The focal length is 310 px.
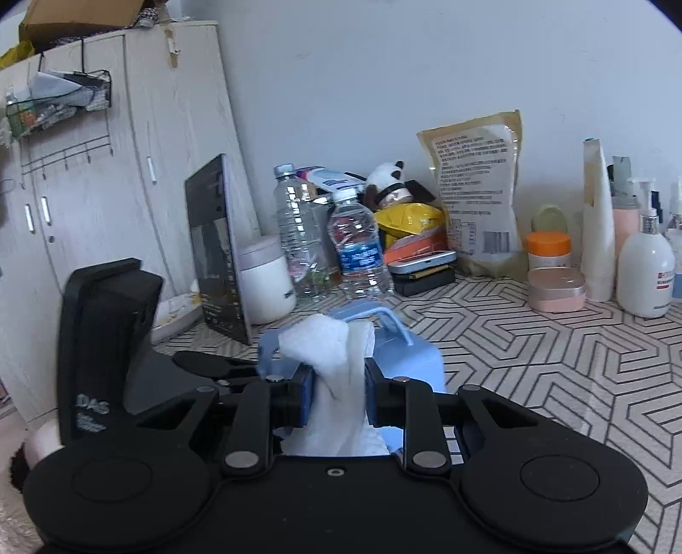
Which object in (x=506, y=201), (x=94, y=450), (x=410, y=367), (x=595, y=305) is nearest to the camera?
(x=94, y=450)

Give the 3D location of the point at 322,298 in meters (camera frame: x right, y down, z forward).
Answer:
(-0.020, 0.001, 0.491)

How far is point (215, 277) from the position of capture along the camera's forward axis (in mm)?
428

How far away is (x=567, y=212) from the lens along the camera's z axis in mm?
382

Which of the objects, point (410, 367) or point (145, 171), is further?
point (145, 171)

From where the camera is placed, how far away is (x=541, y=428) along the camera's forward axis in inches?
2.39

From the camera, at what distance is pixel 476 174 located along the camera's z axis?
14.66 inches

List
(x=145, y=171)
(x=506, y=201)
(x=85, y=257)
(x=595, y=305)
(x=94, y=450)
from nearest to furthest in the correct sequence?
1. (x=94, y=450)
2. (x=595, y=305)
3. (x=506, y=201)
4. (x=85, y=257)
5. (x=145, y=171)

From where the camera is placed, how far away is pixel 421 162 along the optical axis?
1.849 ft

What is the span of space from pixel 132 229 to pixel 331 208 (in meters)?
0.699

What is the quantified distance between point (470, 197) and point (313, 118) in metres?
0.519

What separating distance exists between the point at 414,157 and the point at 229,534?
64.0cm

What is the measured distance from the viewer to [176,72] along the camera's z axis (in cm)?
78.9

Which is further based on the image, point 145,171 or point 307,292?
point 145,171

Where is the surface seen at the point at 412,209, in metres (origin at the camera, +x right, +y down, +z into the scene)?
(0.118, -0.132, 0.460)

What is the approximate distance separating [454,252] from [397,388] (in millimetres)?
384

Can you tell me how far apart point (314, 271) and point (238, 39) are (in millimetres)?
952

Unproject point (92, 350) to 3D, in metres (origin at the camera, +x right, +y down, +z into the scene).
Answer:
(-0.091, 0.020, 0.093)

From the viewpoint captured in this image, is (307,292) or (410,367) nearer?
(410,367)

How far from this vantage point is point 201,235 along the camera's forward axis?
436 mm

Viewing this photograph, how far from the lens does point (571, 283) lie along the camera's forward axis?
0.908 ft

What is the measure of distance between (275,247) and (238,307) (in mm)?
104

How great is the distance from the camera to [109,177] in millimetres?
725
